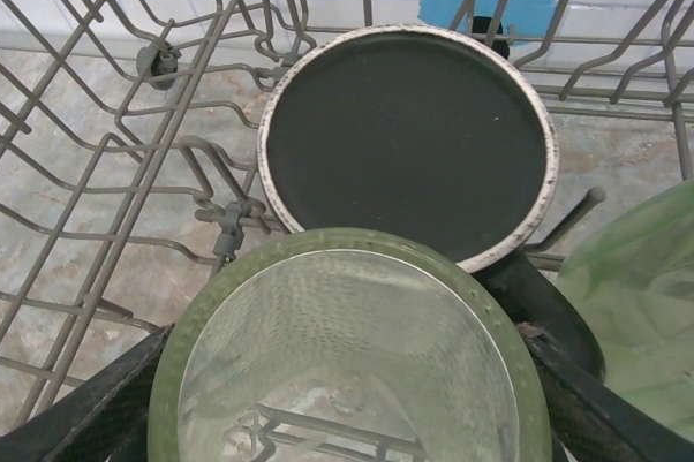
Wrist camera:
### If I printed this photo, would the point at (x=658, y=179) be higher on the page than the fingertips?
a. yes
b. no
a

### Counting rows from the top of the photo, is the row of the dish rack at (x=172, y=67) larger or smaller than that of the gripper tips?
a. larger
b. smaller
b

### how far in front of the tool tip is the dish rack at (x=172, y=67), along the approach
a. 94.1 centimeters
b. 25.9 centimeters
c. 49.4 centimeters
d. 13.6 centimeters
b

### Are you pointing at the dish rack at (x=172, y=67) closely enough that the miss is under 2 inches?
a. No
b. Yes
a

